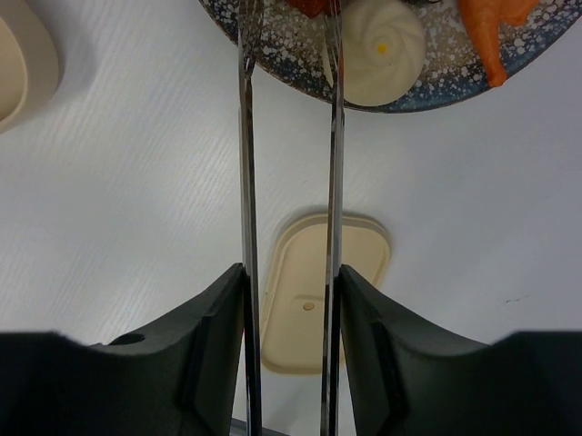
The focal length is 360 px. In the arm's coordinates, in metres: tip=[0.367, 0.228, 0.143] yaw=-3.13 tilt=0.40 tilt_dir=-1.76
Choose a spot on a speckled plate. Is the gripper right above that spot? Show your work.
Speckled plate: pixel (451, 79)
Where the gripper would land: (276, 167)
Gap right in the picture: about 0.115 m
Gap up in the picture: about 0.062 m
Picture right, in the arm's axes = (cos(yaw), sin(yaw)) = (cos(-3.13), sin(-3.13)) = (-1.000, -0.012)
Picture up, in the arm's axes = (-sin(yaw), cos(yaw)) = (0.012, -1.000)
Move = gap right * picture right + gap up * picture up = 0.115 * (-1.000, -0.012) + 0.062 * (0.012, -1.000) = (-0.114, -0.063) m
Goal = tip + move = (0.367, 0.228) + (-0.114, -0.063) = (0.253, 0.165) m
Distance to move = sqrt((-0.114)^2 + (-0.063)^2) = 0.130 m
Lined up (within 0.02 m)? 0.130 >= 0.02, so no
